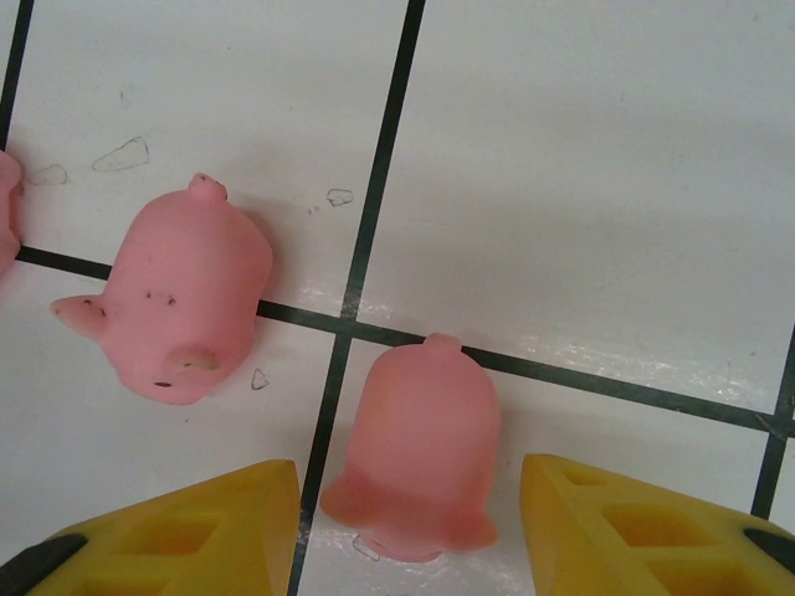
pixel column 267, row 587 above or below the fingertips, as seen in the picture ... Below.
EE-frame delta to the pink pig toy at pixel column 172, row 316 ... Left: 46mm, then up: 27mm, then forward: 16mm.
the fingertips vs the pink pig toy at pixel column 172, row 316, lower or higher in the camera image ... Lower.
